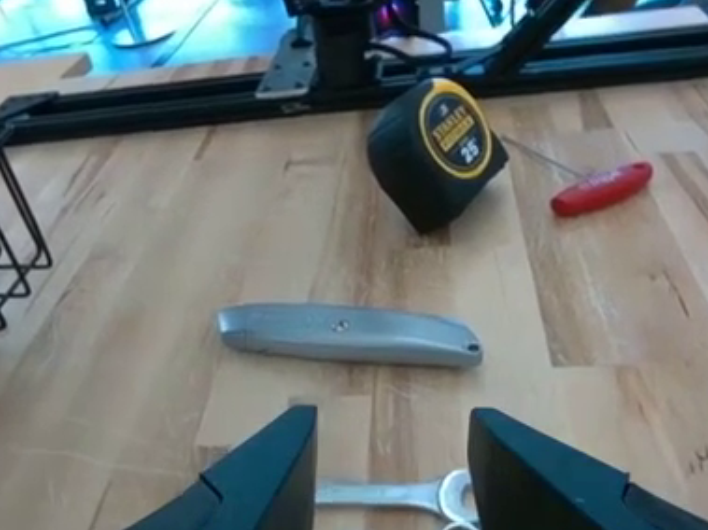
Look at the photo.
Q: How far apart, point to point, are the grey utility knife at pixel (352,338) and the yellow-black tape measure at pixel (430,127) (centimeters)? Tell me briefly.
A: ~14.5 cm
Q: is the yellow-black tape measure over 10 cm wide
A: No
Q: If I'm looking through this camera, how far away is the grey utility knife (centimeters)? Tell me briefly.
A: The camera is 31.6 cm from the grey utility knife.
Q: Guess how far the yellow-black tape measure is from the lens. Give it in centimeters. Tell me briefly.
A: Estimated at 36.6 cm.
